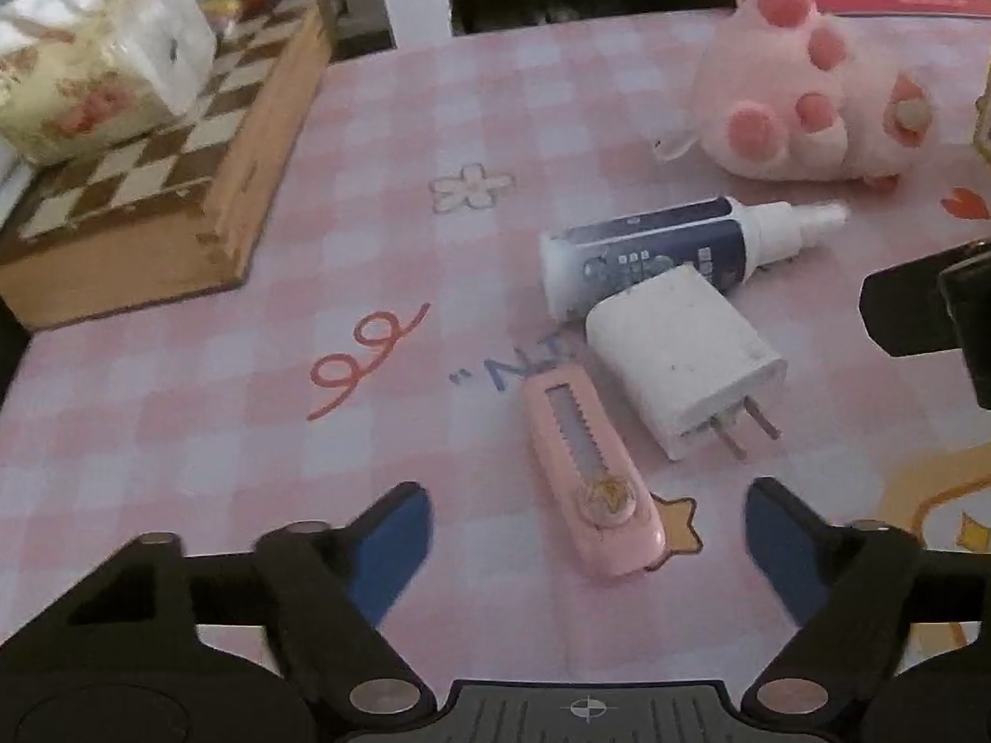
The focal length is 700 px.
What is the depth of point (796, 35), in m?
0.25
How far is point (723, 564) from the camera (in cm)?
18.6
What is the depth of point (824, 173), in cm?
28.2
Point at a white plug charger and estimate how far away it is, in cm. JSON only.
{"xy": [695, 370], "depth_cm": 20.5}
